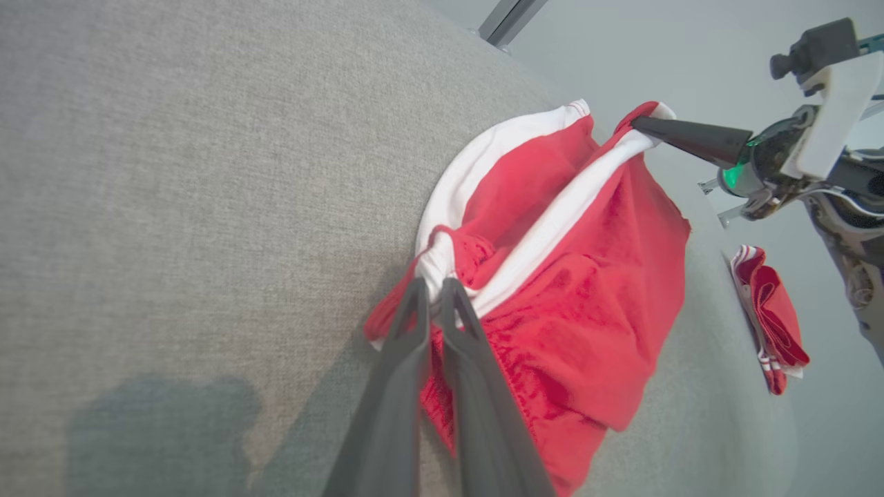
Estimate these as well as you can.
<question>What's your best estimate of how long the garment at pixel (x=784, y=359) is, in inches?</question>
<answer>It comes to about 6.2 inches.</answer>
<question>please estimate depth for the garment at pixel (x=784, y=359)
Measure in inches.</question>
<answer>I'd say 14.9 inches.</answer>
